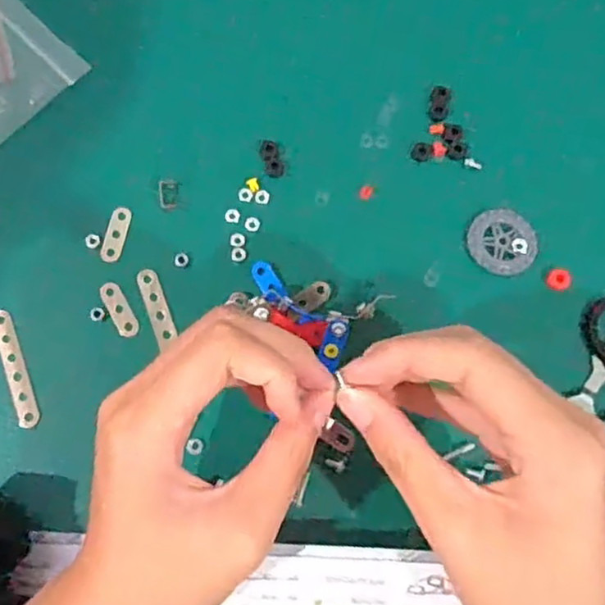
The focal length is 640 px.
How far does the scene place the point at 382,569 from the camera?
293 millimetres

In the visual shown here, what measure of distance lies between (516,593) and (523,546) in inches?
0.61

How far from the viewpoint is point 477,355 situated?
22.1 cm

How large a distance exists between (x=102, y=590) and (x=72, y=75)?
0.253 meters

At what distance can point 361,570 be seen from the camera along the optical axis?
0.958ft

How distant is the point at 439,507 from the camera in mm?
226

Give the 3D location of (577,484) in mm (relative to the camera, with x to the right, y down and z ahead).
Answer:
(80, 53, 211)

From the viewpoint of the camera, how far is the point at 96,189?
0.346 metres

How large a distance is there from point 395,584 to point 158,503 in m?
0.135

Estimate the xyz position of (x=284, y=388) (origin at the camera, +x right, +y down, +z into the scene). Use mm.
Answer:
(-7, 27, 213)

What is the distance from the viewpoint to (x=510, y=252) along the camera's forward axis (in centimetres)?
33.9

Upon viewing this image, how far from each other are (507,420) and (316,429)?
0.061 metres

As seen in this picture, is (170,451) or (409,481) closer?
(170,451)

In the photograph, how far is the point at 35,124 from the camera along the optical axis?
324mm

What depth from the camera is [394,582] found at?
29.3 cm

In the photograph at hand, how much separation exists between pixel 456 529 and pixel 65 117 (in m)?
0.271

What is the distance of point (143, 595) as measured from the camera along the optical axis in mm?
217

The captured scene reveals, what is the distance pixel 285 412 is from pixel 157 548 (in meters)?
0.060

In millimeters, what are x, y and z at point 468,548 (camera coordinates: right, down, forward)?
(51, 77, 222)
